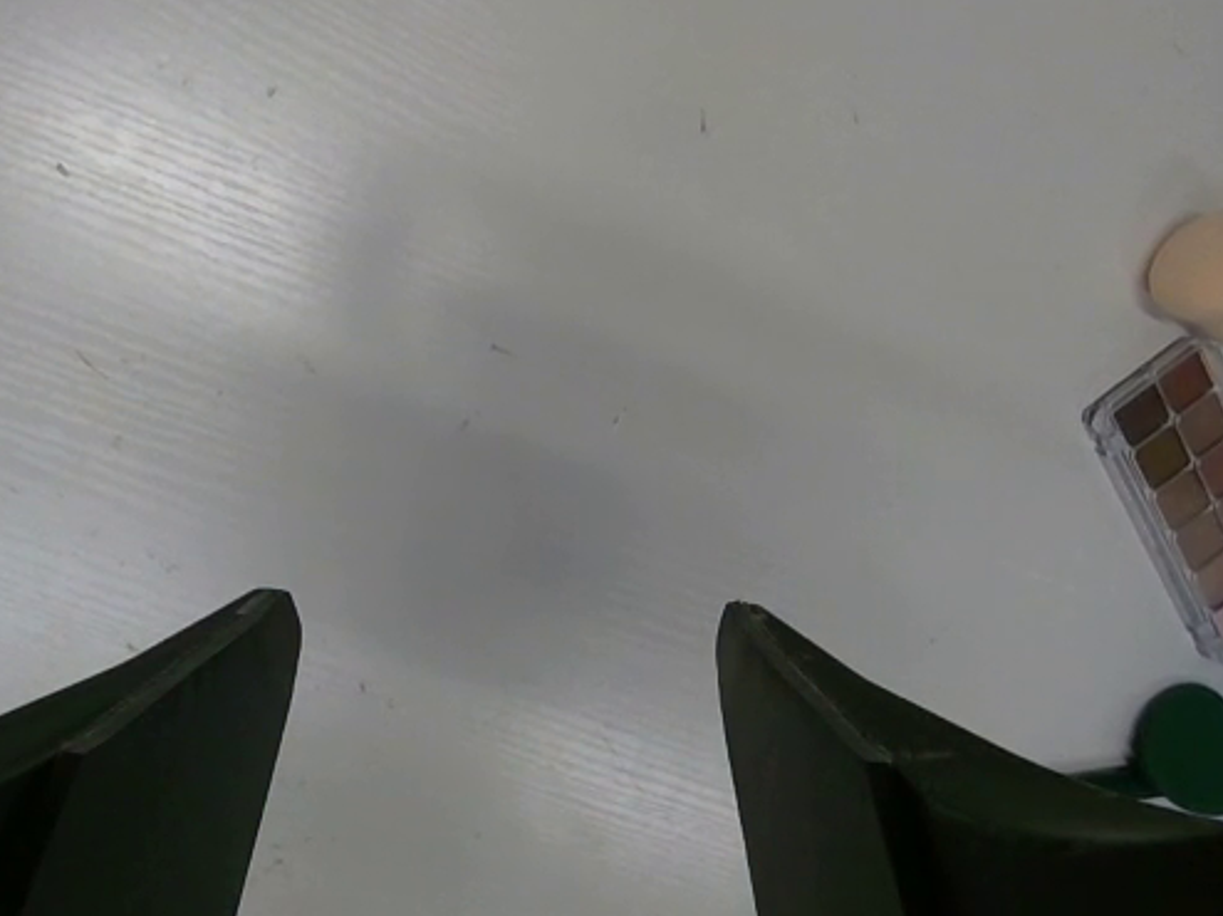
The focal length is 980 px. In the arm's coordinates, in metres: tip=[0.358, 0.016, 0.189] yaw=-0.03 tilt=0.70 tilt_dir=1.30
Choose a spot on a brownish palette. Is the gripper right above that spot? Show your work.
Brownish palette: pixel (1174, 439)
Spot straight below the gripper: (418, 449)
Error right in the picture ≈ 0.282 m
Error up in the picture ≈ -0.002 m
Picture right, in the arm's axes = (cos(yaw), sin(yaw)) = (cos(-0.03), sin(-0.03)) = (1.000, -0.030)
Picture up, in the arm's axes = (-sin(yaw), cos(yaw)) = (0.030, 1.000)
Move = error right · picture right + error up · picture up = 0.282 · (1.000, -0.030) + (-0.002) · (0.030, 1.000) = (0.282, -0.010) m
New position = tip + move = (0.358, 0.016) + (0.282, -0.010) = (0.640, 0.006) m
Distance to move = √(0.282² + (-0.010)²) = 0.282 m
Lined up (within 0.02 m)? 0.282 ≥ 0.02, so no
